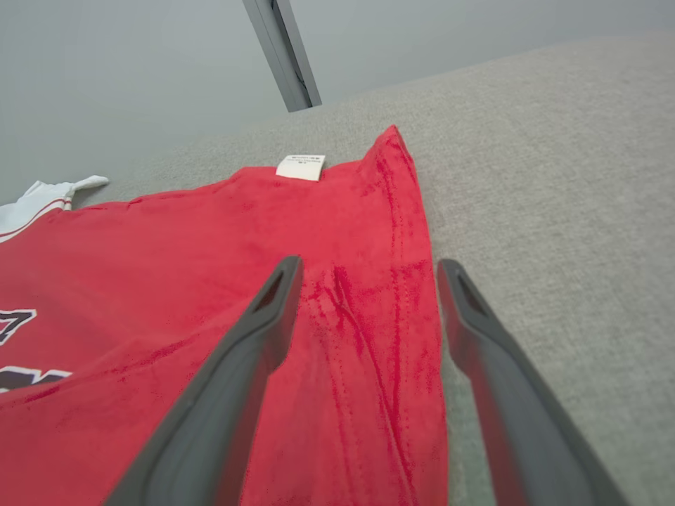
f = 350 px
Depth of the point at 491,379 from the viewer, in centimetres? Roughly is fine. 7 centimetres
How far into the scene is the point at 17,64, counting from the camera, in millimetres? 584 millimetres
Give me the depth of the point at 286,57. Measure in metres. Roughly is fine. 0.57 metres
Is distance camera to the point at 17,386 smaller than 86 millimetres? No
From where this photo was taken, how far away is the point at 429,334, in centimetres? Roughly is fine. 12 centimetres
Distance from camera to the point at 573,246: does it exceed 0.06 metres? Yes
